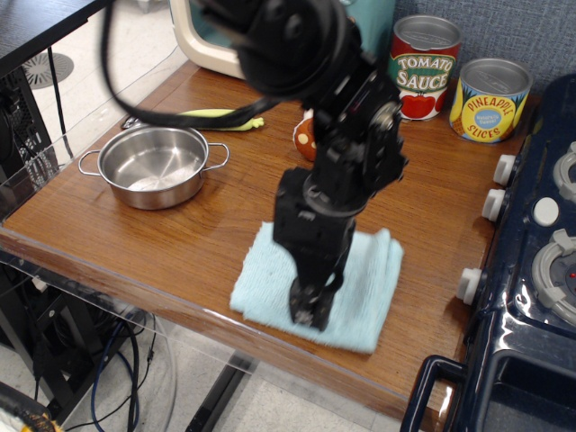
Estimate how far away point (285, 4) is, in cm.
18.2
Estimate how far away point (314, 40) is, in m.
0.200
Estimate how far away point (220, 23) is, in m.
0.192
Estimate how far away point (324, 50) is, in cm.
20.0
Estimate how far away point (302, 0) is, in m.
0.187
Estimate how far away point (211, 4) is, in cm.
18.6
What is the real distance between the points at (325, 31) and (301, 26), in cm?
1.1
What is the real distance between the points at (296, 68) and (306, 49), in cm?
0.8
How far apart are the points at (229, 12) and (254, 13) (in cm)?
1.0
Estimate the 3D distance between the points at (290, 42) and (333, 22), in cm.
1.9
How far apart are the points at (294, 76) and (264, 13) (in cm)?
3.4
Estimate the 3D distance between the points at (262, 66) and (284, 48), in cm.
2.0
